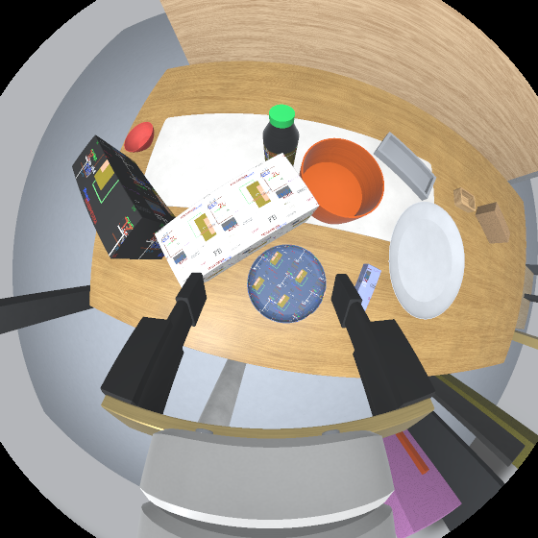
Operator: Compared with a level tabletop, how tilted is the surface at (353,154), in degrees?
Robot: 88
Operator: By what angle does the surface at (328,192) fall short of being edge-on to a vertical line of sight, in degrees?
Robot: 90
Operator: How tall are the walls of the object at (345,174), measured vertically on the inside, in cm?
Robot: 7.4
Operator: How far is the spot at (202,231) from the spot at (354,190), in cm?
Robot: 27.5
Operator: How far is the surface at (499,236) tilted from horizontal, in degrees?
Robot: 90
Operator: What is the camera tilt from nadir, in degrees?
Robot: 3
